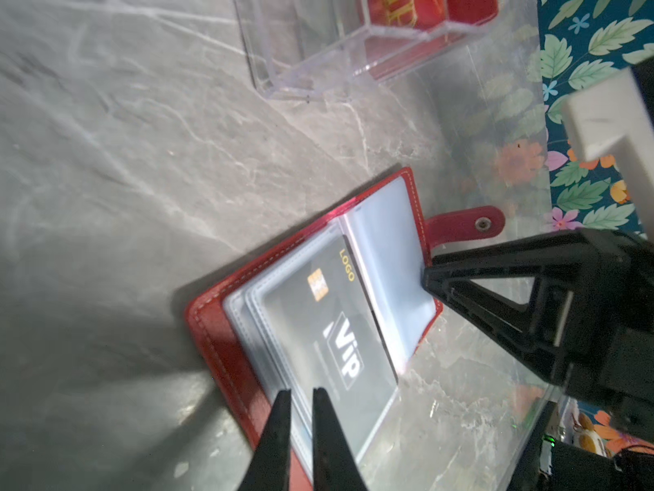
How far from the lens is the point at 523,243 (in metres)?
0.158

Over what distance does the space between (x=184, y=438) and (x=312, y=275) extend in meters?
0.073

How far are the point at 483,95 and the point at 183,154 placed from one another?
340 mm

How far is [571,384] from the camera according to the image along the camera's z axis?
0.136 m

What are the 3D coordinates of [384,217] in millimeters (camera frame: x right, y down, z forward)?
(33, -16, 167)

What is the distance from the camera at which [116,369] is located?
0.252 feet

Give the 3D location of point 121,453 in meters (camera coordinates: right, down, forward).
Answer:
(-0.061, 0.058, 0.076)

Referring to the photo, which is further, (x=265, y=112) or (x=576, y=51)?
(x=576, y=51)

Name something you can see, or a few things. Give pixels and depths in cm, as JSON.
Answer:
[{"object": "dark card", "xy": [331, 323], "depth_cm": 13.0}]

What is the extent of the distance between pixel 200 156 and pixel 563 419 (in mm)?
651

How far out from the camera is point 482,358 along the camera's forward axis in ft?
0.906

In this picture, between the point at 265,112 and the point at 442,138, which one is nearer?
the point at 265,112

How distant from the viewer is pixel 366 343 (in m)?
0.148

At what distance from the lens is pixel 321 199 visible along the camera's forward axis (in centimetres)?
13.7

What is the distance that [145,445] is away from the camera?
0.081 metres

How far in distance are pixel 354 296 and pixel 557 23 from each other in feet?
2.367

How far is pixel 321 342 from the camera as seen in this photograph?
0.124 meters

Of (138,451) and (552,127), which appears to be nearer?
(138,451)
